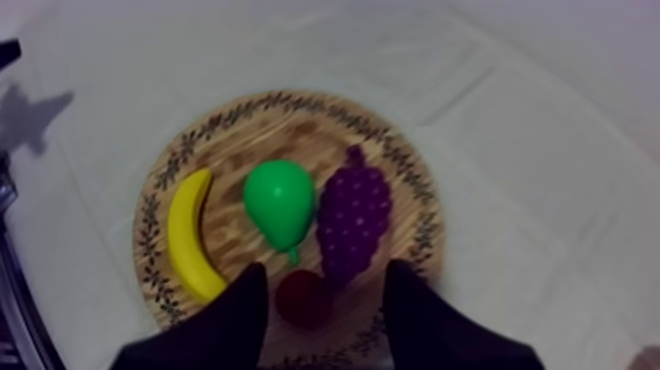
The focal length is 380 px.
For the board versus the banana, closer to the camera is the banana.
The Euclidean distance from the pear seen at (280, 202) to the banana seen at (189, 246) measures 9.1cm.
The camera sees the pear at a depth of 31.5cm.
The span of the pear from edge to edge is 6.5cm.
